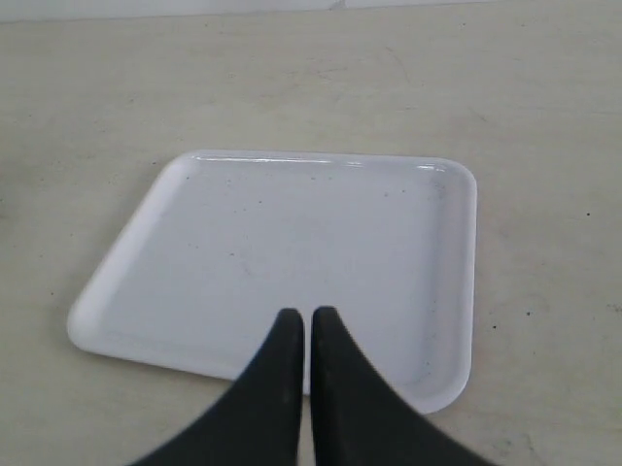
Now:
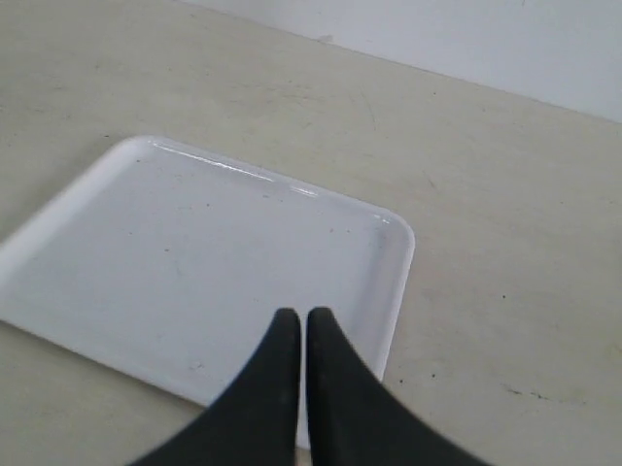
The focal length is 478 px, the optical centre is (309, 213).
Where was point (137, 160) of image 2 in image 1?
[186, 177]
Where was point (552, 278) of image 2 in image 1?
out of view
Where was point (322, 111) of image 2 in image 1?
[350, 78]
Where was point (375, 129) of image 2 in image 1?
[409, 80]
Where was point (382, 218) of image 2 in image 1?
[436, 168]
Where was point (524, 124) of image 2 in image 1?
[570, 27]
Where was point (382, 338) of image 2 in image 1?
[463, 288]
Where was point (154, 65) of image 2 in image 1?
[180, 84]
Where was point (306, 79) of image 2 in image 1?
[327, 51]
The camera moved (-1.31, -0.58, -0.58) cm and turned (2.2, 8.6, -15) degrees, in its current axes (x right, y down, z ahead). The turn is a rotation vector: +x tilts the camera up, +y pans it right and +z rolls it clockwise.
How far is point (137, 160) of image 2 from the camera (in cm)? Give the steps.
Match in image 1: (186, 177)
Lens distortion: small
Corrected for the turn = (186, 177) rotated by (-2.2, -8.6, 15) degrees = (119, 152)
Disparity in x = 119 - 137 = -18 px
Pixels from centre = 119 - 309 = -190 px
Depth = (focal length * move right - pixels from centre * move ahead) / disparity = (478 * (-1.31) - (-190) * (-0.58)) / (-18) = (-626.18 - 110.2) / (-18) = -736.38 / (-18) = 40.9 cm
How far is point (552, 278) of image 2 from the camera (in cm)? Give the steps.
Match in image 1: out of view, so can't triangulate
Depth by eye ≈ 36.7 cm
